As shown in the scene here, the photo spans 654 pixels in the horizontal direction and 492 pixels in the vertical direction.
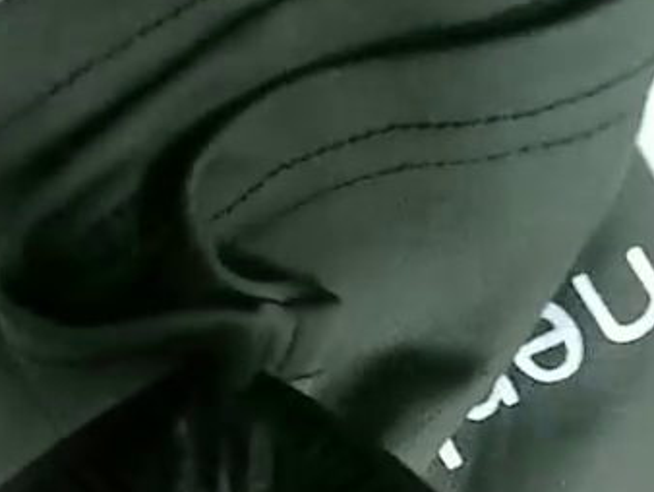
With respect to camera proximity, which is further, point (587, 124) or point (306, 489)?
point (587, 124)

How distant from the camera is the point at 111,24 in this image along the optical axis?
0.137m

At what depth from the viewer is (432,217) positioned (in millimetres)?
150

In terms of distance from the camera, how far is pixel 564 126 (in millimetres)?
146

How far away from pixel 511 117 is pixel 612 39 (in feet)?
0.062

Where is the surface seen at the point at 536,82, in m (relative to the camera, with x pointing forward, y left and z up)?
(0.142, -0.033, 0.026)

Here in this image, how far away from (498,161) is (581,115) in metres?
0.015

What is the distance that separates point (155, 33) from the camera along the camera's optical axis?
0.138m

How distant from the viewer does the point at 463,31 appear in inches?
5.55

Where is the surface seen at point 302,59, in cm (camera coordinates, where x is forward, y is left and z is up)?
(14.4, 0.4, 3.0)

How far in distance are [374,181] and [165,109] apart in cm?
3.7

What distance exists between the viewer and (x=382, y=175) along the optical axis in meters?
0.149

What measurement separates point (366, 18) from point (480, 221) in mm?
39

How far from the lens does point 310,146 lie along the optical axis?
14.7cm

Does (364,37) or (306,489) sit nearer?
(306,489)

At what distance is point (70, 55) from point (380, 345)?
7.1 centimetres

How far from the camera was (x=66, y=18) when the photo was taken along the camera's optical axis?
136mm

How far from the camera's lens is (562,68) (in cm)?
14.2

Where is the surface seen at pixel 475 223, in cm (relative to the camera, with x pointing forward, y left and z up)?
(15.0, -2.5, 0.4)

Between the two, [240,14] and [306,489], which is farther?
[240,14]

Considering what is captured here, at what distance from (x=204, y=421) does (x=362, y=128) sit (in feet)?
0.181
